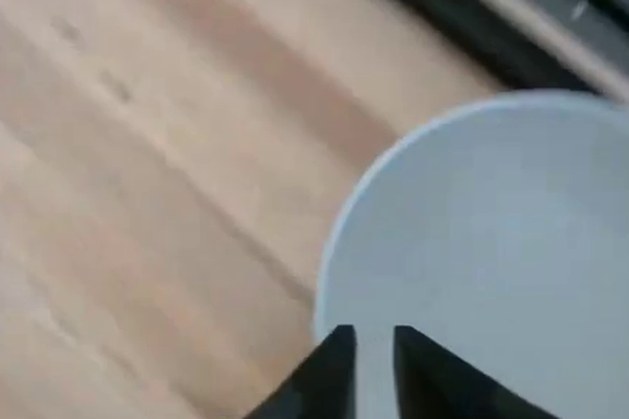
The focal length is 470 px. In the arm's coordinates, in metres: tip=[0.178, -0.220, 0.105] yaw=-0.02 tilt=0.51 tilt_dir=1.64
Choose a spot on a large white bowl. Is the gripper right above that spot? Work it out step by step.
Large white bowl: pixel (543, 238)
Spot straight below the gripper: (363, 338)
Error right in the picture ≈ 0.067 m
Error up in the picture ≈ 0.038 m
Picture right, in the arm's axes = (cos(yaw), sin(yaw)) = (cos(-0.02), sin(-0.02)) = (1.000, -0.020)
Picture up, in the arm's axes = (-sin(yaw), cos(yaw)) = (0.020, 1.000)
Move = error right × picture right + error up × picture up = 0.067 × (1.000, -0.020) + 0.038 × (0.020, 1.000) = (0.068, 0.037) m
Goal = tip + move = (0.178, -0.220) + (0.068, 0.037) = (0.246, -0.183) m
Length of the move = √(0.068² + 0.037²) = 0.077 m
Lined up (within 0.02 m)? 0.077 ≥ 0.02, so no
